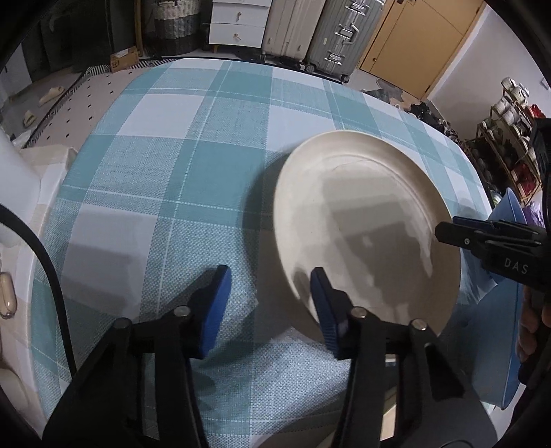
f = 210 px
| the surface at (x=156, y=112) z distance from camera (m) | 0.211 |
| depth to the surface at (x=214, y=94) (m) | 0.243 |
| distance camera to the surface at (x=268, y=220) (m) | 0.179 |
| camera range to the surface at (x=269, y=144) (m) | 0.217 |
| the surface at (x=125, y=294) range from camera (m) | 0.126 |
| estimated depth of the surface at (x=302, y=109) (m) | 0.262 |
| the surface at (x=402, y=214) camera depth (m) | 0.211 |
| real distance the surface at (x=269, y=144) to the surface at (x=268, y=220) (m) | 0.089 |
